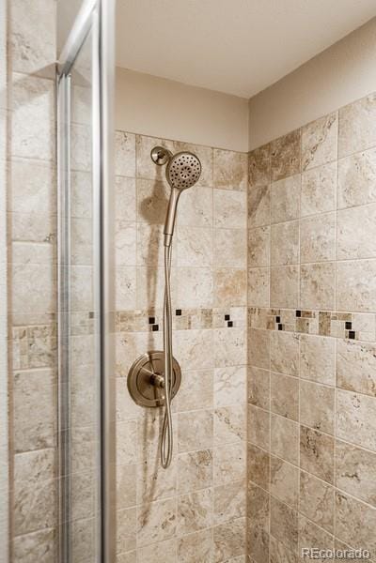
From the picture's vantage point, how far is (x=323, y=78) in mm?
1301

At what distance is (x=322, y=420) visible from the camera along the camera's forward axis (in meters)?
1.28

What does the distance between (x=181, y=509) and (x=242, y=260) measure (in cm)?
104

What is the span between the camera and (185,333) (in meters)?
1.52

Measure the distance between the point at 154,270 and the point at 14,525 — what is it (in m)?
1.02

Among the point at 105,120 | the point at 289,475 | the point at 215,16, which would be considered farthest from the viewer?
the point at 289,475

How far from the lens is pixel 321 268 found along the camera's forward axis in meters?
1.30

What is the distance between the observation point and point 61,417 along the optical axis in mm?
537

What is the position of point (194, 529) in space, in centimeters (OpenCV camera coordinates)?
(2, 99, 153)

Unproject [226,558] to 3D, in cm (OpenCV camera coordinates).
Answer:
(16, 116, 160)

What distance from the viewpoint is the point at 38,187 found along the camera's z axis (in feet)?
1.66

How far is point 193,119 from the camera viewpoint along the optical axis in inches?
60.9

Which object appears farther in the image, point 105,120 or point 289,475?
point 289,475

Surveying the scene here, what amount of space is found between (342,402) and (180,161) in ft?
3.05

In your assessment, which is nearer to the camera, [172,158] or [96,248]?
[96,248]

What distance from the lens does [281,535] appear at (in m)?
1.45

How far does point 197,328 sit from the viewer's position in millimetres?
1547

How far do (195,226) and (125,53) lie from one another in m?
0.66

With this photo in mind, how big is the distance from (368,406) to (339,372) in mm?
132

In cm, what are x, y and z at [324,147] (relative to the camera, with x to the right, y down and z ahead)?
(46, -45, 129)

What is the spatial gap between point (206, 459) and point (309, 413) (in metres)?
0.50

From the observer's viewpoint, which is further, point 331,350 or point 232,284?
point 232,284

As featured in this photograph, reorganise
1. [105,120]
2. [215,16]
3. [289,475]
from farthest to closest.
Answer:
[289,475], [215,16], [105,120]
